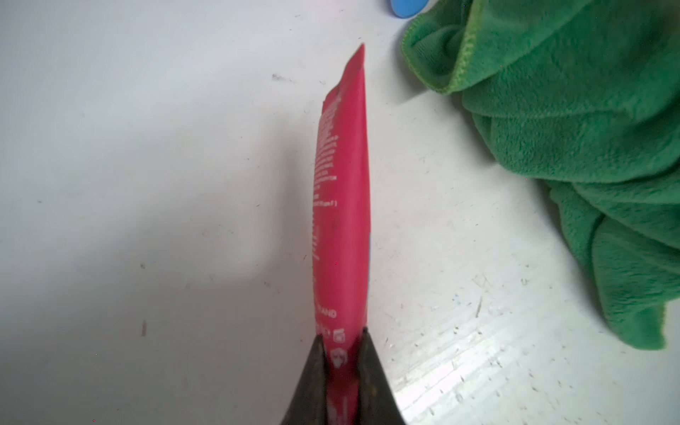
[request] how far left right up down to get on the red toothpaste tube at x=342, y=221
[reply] Shift 0.1 centimetres to the right and 4.9 centimetres up.
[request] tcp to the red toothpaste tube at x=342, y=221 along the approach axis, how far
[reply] 0.6 centimetres or so.
